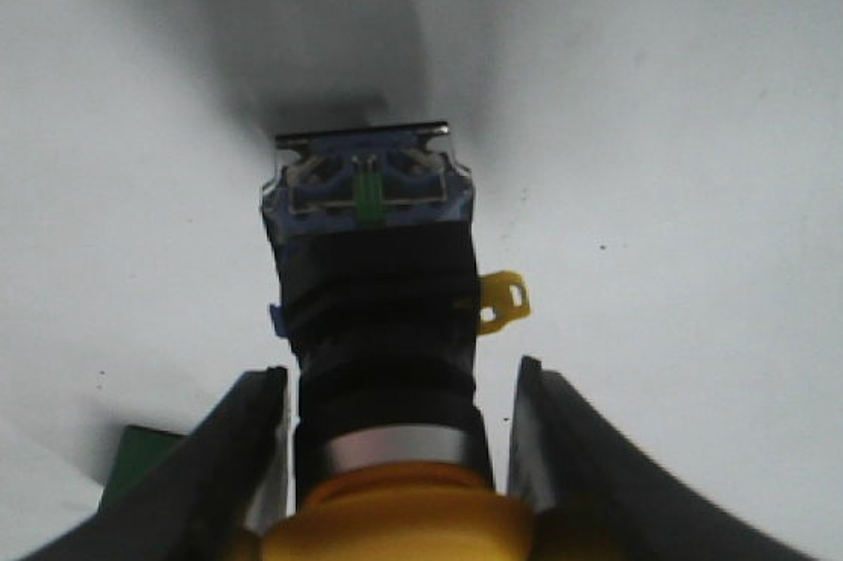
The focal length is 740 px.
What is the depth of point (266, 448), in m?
0.10
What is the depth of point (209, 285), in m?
0.18
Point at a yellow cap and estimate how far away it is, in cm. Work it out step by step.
Pixel: (407, 534)
Endpoints: (263, 551), (530, 518)
Apparent size = √((530 − 263)² + (551 − 518)²) = 269 px
True size ≈ 3.4 cm
Depth = focal length × true size ÷ apparent size = 740 × 3.4 ÷ 269 = 9.4 cm
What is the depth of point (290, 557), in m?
0.09
